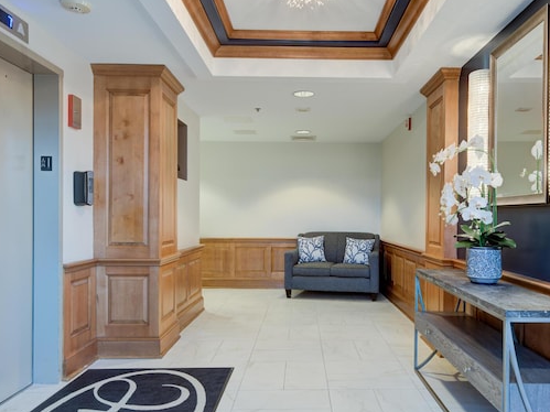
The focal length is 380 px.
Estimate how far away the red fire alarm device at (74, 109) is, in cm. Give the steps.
Opposite edges: (74, 95), (74, 129)
Real span ≈ 25.5 cm
Span in the image = 129 - 95 = 34 px
Distance from the camera = focal length × real span / span in the image = 380 × 25.5 / 34 = 285.0 cm
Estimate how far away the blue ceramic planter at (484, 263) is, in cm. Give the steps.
Opposite edges: (484, 247), (484, 284)
Real span ≈ 20.9 cm
Span in the image = 284 - 247 = 37 px
Distance from the camera = focal length × real span / span in the image = 380 × 20.9 / 37 = 214.6 cm
